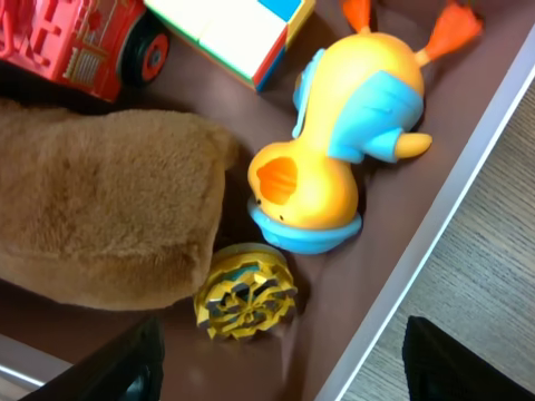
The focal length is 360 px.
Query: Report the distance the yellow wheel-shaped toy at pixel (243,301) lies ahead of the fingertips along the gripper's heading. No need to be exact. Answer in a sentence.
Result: The yellow wheel-shaped toy at pixel (243,301) lies ahead of the gripper tips, along the gripper axis, by 7 cm.
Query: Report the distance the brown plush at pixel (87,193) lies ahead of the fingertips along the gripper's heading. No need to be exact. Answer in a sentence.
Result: The brown plush at pixel (87,193) lies ahead of the gripper tips, along the gripper axis, by 4 cm.
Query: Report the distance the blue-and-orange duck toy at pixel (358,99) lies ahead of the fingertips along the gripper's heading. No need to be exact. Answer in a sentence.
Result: The blue-and-orange duck toy at pixel (358,99) lies ahead of the gripper tips, along the gripper axis, by 8 cm.
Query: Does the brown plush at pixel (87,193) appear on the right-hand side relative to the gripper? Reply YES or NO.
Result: NO
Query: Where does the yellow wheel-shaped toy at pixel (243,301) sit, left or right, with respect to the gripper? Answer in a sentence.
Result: The yellow wheel-shaped toy at pixel (243,301) lies to the gripper's left.
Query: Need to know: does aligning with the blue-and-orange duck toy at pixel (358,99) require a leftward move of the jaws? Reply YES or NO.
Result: NO
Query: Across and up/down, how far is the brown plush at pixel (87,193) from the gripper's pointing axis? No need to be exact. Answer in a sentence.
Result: It's 7 cm to the left and 2 cm up in the gripper's frame.
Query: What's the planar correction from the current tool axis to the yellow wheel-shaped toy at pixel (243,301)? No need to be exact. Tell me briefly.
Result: You'd move 2 cm to the left and 5 cm down.
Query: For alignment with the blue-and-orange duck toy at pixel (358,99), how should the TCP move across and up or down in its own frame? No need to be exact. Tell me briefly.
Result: Go 3 cm to the right and 5 cm up.
